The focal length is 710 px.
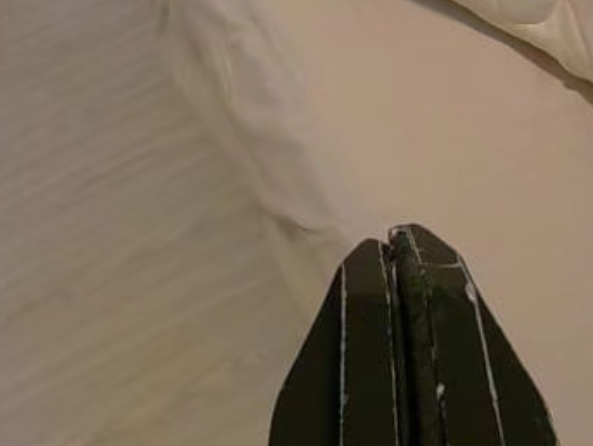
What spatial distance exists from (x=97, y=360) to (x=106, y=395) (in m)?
0.042

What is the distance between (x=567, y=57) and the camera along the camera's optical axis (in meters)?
0.300

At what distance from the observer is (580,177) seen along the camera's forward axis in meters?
0.297

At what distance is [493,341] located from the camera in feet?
0.247

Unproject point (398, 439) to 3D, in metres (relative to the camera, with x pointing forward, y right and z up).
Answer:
(0.071, 0.010, -0.022)

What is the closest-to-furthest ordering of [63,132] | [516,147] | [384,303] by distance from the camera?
[384,303], [516,147], [63,132]

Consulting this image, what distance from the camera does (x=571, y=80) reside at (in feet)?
1.043

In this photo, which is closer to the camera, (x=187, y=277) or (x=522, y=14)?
(x=522, y=14)

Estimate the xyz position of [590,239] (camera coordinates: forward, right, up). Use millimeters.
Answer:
(284, 121, -7)

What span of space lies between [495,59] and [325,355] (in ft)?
0.939

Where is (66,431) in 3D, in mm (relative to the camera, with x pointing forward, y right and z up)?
(764, -237, -216)

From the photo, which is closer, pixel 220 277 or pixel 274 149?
pixel 274 149

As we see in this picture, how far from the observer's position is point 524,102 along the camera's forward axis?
0.320 metres

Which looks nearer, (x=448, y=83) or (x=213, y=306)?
(x=448, y=83)

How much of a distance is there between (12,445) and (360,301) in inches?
30.95

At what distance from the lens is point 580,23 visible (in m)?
0.276

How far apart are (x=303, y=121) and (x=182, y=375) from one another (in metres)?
0.473

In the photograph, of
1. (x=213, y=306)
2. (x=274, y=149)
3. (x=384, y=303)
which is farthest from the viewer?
(x=213, y=306)

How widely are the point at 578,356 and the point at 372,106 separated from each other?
0.495 feet

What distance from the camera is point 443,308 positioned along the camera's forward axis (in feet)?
0.256

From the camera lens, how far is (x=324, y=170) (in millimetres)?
337

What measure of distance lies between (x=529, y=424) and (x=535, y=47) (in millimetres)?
298

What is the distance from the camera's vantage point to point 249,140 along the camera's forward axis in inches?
15.67
